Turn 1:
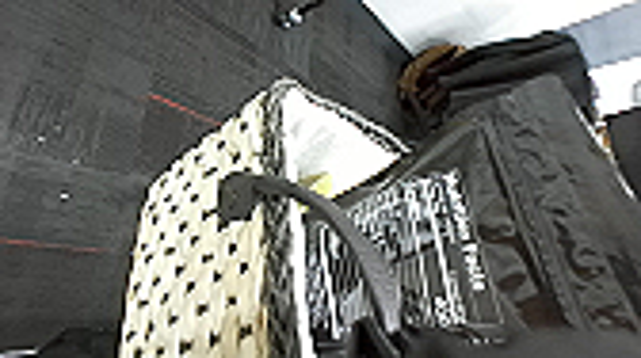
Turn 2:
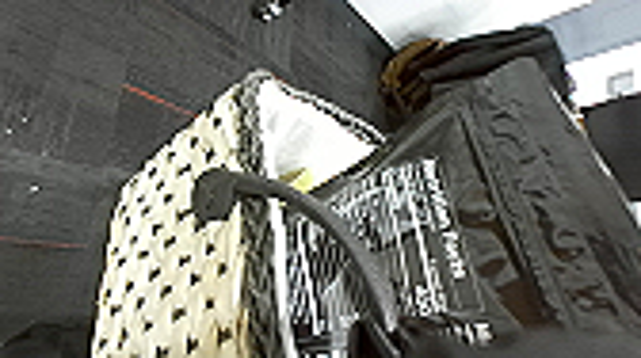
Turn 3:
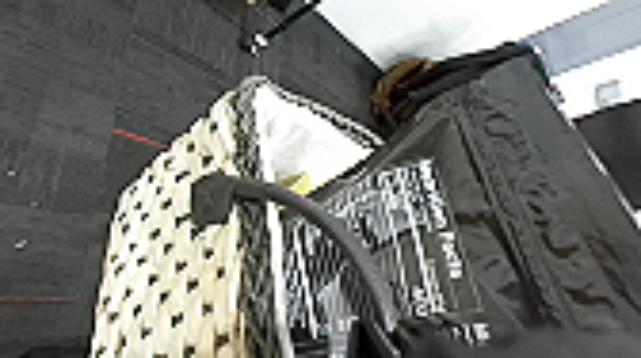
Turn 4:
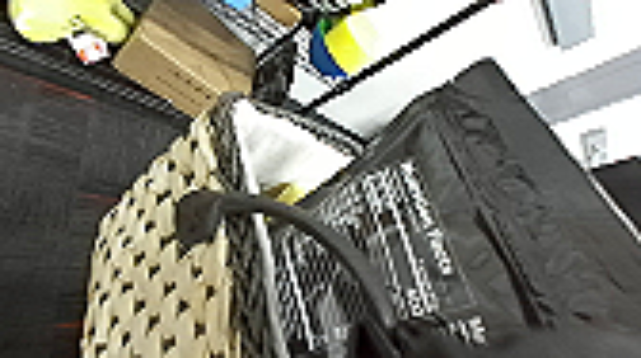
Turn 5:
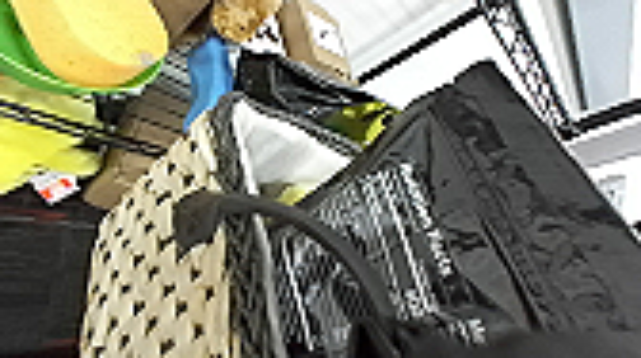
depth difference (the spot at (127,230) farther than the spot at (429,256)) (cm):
8
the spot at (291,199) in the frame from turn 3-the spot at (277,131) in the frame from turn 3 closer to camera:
spot at (291,199) in the frame from turn 3
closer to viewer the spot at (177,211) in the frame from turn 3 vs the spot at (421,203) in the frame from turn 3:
spot at (421,203) in the frame from turn 3
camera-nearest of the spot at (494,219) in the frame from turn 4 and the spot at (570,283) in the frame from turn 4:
spot at (570,283) in the frame from turn 4
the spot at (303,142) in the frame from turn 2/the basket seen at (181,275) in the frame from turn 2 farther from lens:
spot at (303,142) in the frame from turn 2
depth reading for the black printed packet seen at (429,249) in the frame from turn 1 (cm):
19
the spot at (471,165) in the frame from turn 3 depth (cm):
19
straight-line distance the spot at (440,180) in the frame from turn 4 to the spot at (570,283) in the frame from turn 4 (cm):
7
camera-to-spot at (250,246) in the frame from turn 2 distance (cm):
17
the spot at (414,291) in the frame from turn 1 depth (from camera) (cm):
19
